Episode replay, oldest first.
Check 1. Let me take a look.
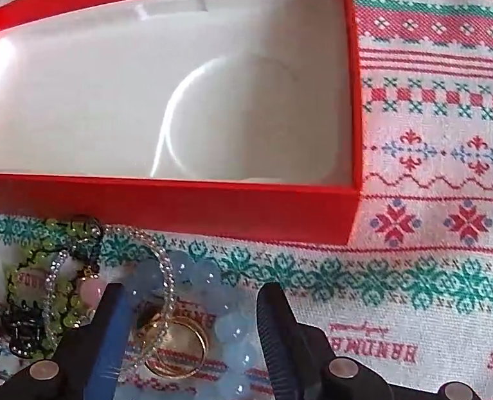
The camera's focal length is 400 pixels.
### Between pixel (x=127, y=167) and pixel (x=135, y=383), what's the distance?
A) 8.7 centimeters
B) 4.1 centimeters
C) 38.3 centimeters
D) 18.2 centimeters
A

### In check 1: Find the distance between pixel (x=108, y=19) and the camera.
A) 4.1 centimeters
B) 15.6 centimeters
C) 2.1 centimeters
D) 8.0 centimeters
B

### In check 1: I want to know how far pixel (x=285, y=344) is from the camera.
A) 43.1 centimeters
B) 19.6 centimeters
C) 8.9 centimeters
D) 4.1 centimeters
C

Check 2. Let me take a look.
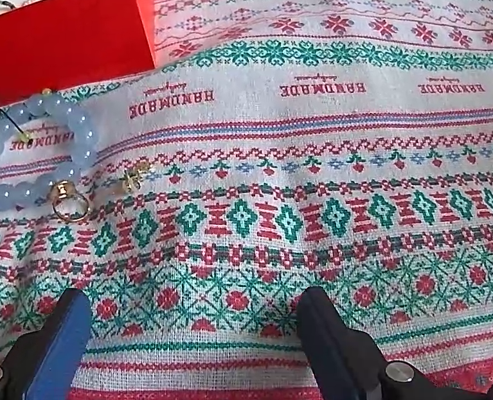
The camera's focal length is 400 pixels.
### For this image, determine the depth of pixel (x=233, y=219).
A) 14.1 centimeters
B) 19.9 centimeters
A

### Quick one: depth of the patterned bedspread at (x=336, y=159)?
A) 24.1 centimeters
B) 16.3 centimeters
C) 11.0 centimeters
B

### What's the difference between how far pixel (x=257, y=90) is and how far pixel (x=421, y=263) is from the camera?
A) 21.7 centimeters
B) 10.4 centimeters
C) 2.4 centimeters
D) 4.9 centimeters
D

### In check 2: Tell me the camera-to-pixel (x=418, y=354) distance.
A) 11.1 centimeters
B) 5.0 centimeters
A

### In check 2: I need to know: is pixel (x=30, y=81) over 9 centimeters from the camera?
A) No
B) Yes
B

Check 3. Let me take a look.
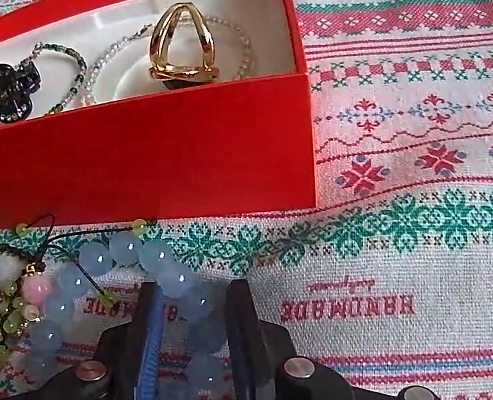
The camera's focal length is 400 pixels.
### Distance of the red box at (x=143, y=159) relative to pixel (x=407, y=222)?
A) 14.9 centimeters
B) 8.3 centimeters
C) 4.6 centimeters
B

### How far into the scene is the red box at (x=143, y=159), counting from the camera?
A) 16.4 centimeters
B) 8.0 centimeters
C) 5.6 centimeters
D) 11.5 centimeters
D

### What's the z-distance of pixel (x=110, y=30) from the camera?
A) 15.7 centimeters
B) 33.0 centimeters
A

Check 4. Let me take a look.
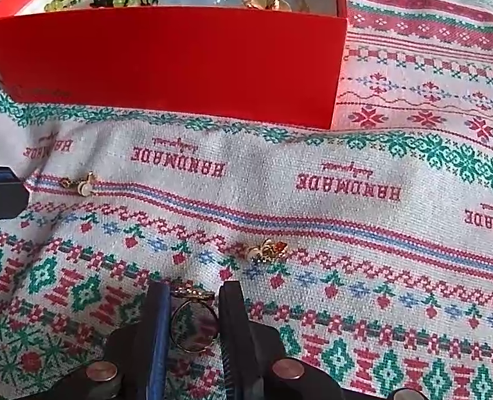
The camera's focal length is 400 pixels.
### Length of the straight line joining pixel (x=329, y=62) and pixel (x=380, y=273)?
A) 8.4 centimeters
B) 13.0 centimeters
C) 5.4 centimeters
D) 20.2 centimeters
A

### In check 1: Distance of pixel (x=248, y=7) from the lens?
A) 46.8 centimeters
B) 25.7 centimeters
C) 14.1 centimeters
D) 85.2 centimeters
C

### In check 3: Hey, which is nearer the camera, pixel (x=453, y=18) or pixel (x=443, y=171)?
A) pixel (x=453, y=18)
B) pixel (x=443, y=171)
B

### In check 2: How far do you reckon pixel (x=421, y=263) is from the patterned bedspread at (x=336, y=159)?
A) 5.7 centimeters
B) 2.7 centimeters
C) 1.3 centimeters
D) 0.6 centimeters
A

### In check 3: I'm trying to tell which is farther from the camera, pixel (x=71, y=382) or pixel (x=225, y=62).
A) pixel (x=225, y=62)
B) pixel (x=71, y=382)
A

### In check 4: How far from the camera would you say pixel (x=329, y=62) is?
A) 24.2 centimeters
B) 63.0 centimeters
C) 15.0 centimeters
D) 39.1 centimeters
C

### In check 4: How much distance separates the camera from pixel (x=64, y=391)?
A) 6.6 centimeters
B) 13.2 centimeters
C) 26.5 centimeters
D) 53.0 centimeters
A

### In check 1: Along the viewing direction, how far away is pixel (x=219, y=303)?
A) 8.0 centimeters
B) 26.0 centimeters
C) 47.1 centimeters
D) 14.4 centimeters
D

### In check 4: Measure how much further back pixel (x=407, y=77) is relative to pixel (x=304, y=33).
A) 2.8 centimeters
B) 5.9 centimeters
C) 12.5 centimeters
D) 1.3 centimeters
B

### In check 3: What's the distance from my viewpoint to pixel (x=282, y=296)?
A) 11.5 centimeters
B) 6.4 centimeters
A

